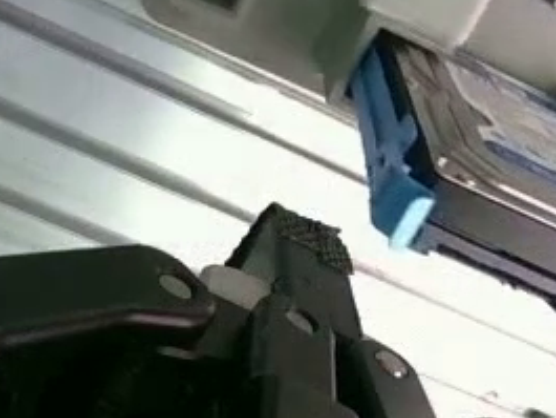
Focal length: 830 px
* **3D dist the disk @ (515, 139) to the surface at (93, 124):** 7.3 inches
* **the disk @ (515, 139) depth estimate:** 10.2 inches
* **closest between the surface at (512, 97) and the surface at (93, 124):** the surface at (512, 97)
